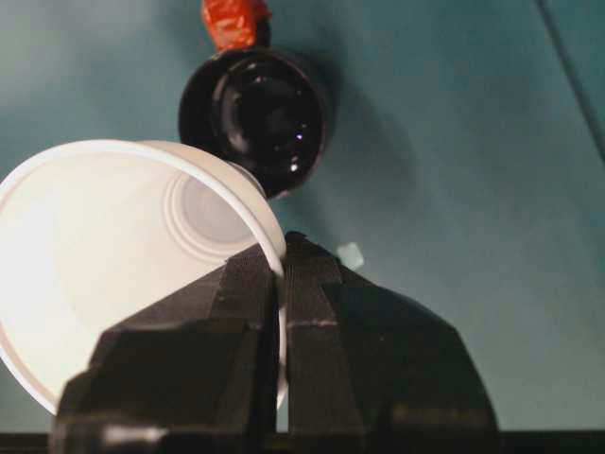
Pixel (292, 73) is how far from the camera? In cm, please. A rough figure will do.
about 32 cm
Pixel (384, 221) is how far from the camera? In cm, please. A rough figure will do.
about 36 cm
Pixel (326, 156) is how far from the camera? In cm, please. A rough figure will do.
about 35 cm
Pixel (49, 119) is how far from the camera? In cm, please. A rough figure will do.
about 36 cm
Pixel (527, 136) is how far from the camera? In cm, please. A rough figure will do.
about 33 cm
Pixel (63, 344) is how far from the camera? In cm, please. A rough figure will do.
about 14 cm
